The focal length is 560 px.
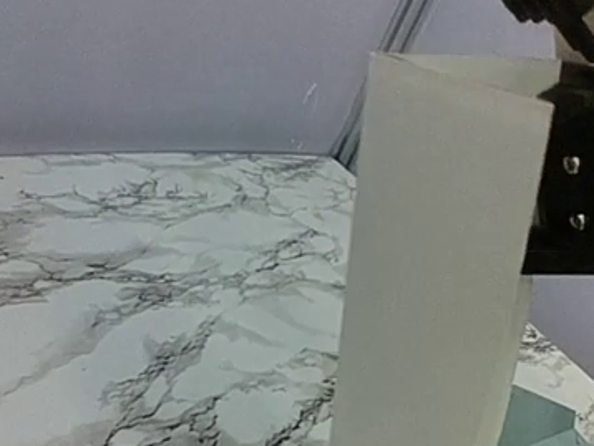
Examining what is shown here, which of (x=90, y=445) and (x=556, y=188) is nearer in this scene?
(x=556, y=188)

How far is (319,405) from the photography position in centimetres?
37.9

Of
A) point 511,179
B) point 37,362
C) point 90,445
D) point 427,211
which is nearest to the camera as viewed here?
point 511,179

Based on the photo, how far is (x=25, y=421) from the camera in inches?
11.19

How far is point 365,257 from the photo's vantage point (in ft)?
0.53

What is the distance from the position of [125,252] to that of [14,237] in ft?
0.31

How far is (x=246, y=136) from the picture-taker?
29.52 inches

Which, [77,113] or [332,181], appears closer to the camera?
[77,113]

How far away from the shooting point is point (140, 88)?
0.61 m

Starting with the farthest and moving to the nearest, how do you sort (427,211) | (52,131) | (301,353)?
(52,131), (301,353), (427,211)

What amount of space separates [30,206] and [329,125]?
1.585 feet

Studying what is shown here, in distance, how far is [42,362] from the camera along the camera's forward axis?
1.071ft

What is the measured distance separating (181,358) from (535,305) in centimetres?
47.0

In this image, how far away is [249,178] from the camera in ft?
2.17

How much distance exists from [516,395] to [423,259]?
39.3 centimetres

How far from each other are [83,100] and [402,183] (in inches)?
20.36

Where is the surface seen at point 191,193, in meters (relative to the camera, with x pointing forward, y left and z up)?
(0.584, 0.111, 0.032)

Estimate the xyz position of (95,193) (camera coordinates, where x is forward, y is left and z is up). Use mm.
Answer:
(520, 194, 32)

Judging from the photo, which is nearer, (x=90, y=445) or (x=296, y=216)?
(x=90, y=445)

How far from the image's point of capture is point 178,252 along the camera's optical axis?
48.4 cm

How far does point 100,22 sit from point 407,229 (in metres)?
0.50

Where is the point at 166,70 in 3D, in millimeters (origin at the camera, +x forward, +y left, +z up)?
(622, 151, 176)

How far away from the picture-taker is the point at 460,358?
0.450 ft
